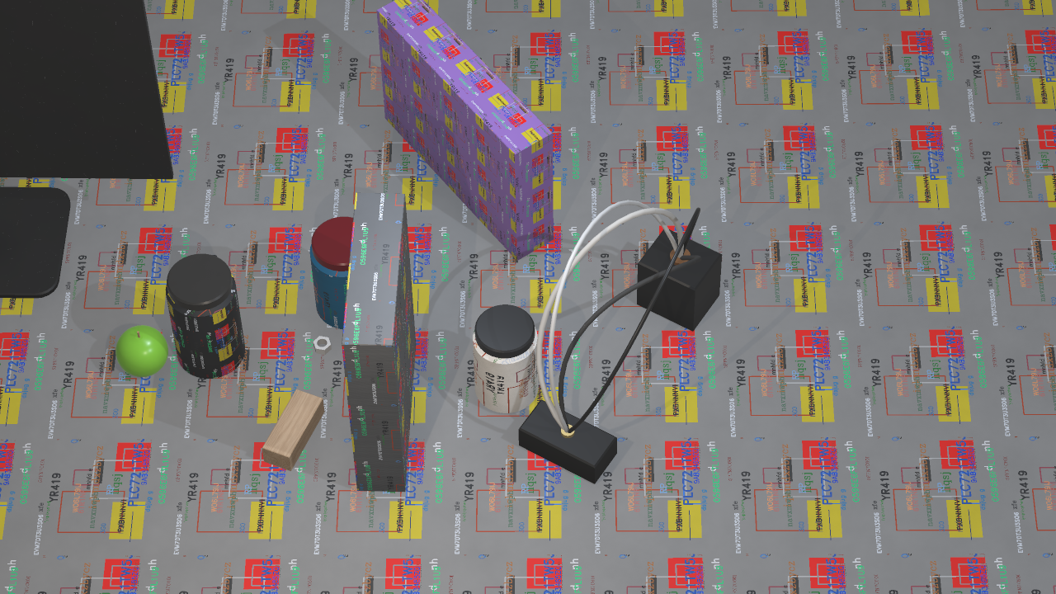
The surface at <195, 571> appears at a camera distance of 342cm.
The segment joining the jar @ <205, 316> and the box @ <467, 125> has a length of 40cm.
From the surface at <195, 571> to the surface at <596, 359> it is 55cm.
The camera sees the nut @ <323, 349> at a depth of 359cm.
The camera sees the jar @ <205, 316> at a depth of 347cm.
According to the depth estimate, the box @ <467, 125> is 360cm from the camera.
